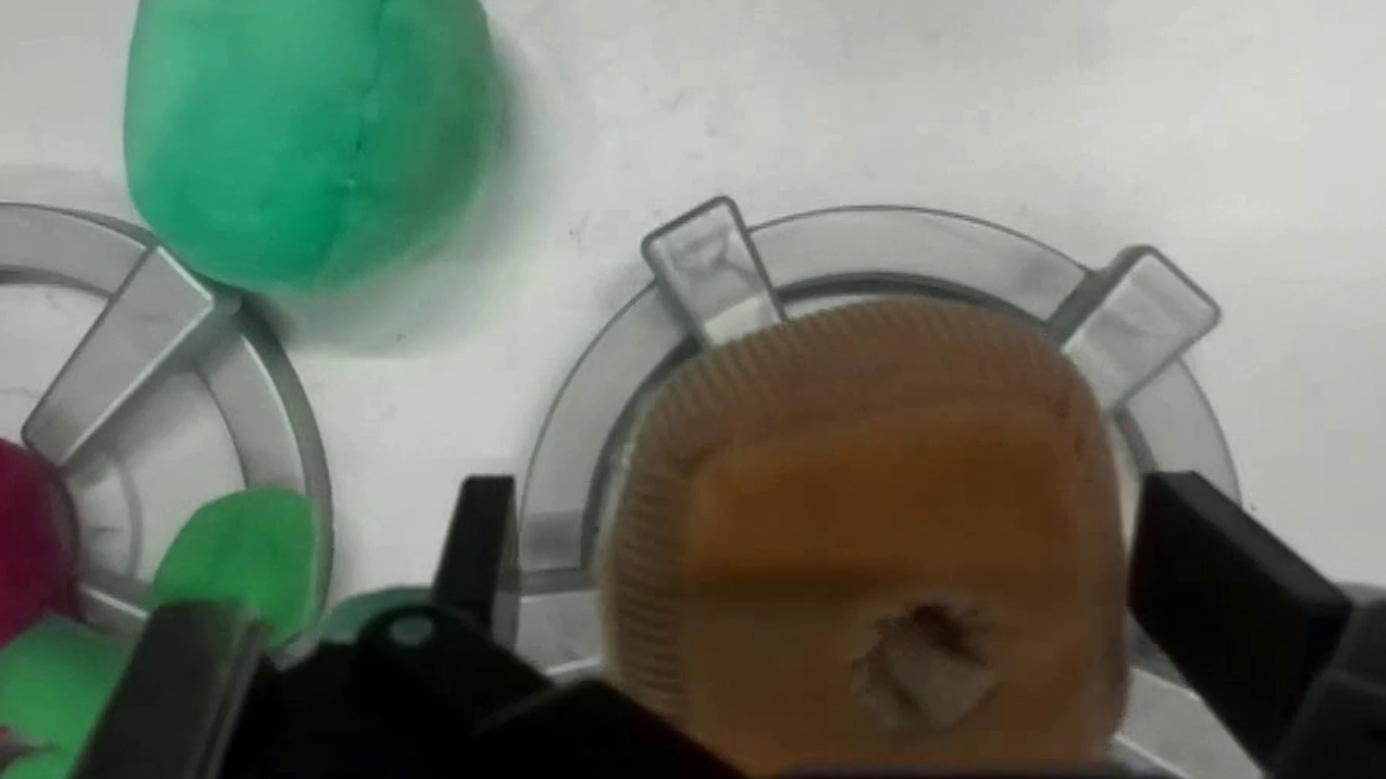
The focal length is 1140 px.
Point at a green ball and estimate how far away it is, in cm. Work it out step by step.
Pixel: (309, 67)
Endpoints: (128, 84), (498, 84)
Apparent size = 498 - 128 = 370 px
Actual size ≈ 6.0 cm
Distance from the camera = focal length · actual size / apparent size = 1140 · 6.0 / 370 = 18.5 cm
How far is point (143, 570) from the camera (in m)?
0.23
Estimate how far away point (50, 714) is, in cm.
18.9
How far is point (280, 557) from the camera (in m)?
0.22
